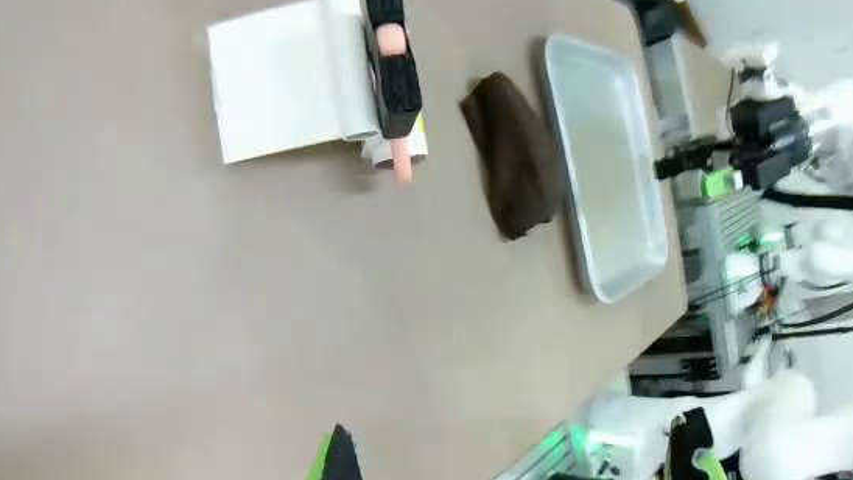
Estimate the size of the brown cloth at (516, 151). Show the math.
True size ≈ 16.4 cm
Opposite edges: (493, 73), (537, 223)
Size in pixels = √((537 − 493)² + (223 − 73)²) = 156 px
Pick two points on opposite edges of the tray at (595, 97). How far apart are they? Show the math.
True size ≈ 36.5 cm
Opposite edges: (586, 44), (631, 292)
Size in pixels = √((631 − 586)² + (292 − 44)²) = 252 px
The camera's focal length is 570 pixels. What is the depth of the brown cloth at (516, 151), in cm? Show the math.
Depth = focal length × true size / size in pixels = 570 × 16.4 / 156 = 59.9 cm
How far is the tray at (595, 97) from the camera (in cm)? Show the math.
Depth = focal length × true size / size in pixels = 570 × 36.5 / 252 = 82.6 cm
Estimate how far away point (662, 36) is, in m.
3.379
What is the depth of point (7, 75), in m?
0.242
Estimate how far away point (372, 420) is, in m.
0.439
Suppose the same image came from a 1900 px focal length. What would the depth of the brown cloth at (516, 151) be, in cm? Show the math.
Depth = focal length × true size / size in pixels = 1900 × 16.4 / 156 = 199.7 cm
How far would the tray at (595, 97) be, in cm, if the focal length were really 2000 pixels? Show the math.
Depth = focal length × true size / size in pixels = 2000 × 36.5 / 252 = 289.7 cm
